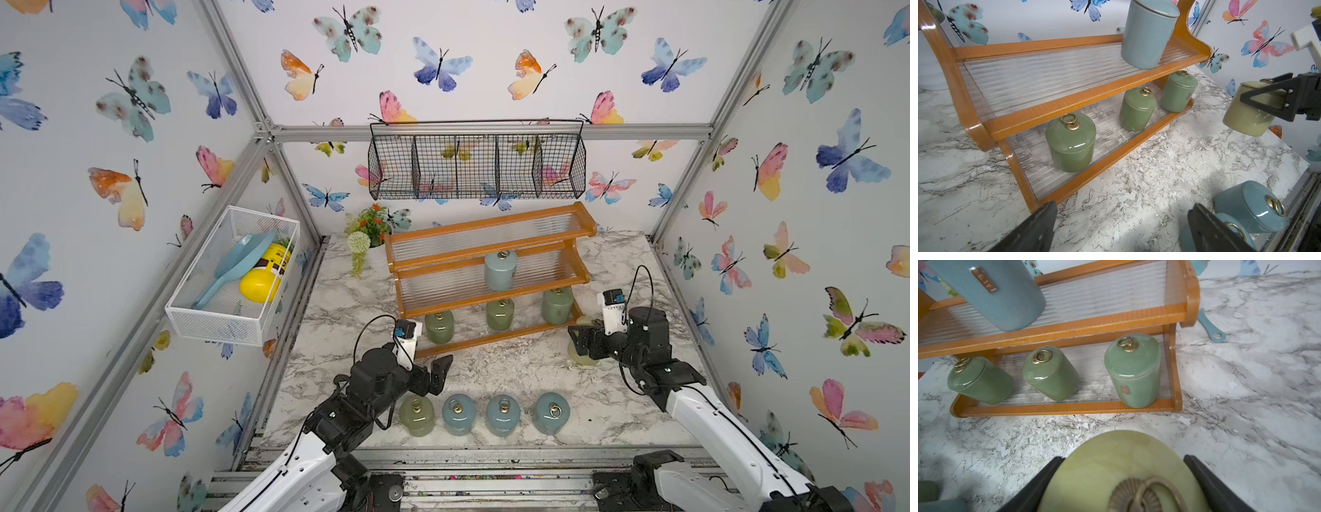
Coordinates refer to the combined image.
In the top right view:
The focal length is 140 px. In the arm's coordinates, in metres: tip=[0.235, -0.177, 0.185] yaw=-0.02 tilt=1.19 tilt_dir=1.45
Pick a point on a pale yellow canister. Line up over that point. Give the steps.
Pale yellow canister: pixel (1247, 113)
Spot straight below the gripper: (1096, 237)
Offset right in the picture ≈ 0.262 m
Offset up in the picture ≈ 0.177 m
Picture right, in the arm's axes = (cos(yaw), sin(yaw)) = (cos(-0.02), sin(-0.02)) = (1.000, -0.020)
Picture up, in the arm's axes = (-sin(yaw), cos(yaw)) = (0.020, 1.000)
Move = offset right × picture right + offset up × picture up = 0.262 × (1.000, -0.020) + 0.177 × (0.020, 1.000) = (0.266, 0.172) m
Target = tip + move = (0.235, -0.177) + (0.266, 0.172) = (0.501, -0.005) m
Length of the move = √(0.266² + 0.172²) = 0.317 m
Lined up before moving (within 0.02 m)? 0.317 ≥ 0.02, so no
